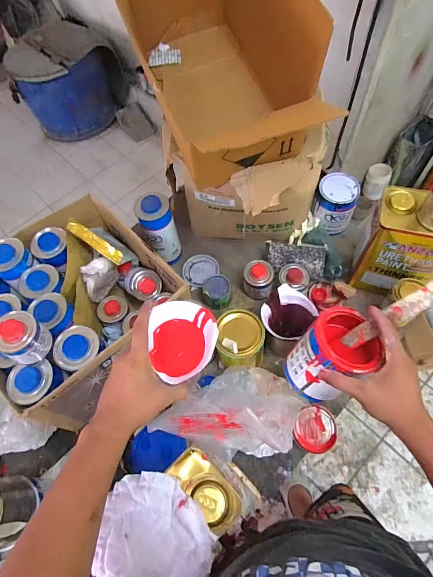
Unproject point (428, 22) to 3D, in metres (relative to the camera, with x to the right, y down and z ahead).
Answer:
(0.646, -0.813, 1.032)

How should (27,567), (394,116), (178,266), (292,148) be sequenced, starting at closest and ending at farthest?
(27,567) → (292,148) → (178,266) → (394,116)

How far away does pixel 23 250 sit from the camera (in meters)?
0.71

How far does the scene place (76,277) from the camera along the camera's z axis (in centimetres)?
73.7

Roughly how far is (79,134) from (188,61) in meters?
1.96

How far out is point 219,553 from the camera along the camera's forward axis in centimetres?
61.4

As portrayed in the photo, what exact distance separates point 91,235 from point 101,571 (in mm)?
588

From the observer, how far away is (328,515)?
59.9 cm

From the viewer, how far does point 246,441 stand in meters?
0.62

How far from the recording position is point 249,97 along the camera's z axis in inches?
30.86

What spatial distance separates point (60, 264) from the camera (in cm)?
72.3

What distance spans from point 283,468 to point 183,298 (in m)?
0.40

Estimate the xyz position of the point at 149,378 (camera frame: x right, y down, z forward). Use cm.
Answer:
(-8.5, 11.5, 42.1)

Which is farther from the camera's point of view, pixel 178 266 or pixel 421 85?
pixel 421 85

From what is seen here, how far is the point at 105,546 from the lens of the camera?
40.6 centimetres

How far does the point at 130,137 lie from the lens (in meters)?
2.50

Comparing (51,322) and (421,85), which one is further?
(421,85)

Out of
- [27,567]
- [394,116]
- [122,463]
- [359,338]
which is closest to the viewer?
[27,567]

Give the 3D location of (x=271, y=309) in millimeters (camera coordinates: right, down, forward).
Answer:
(120, 46, 732)

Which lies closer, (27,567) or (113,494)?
(27,567)

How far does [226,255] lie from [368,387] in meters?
0.57

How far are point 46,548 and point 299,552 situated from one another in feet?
0.83

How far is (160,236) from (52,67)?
82.94 inches
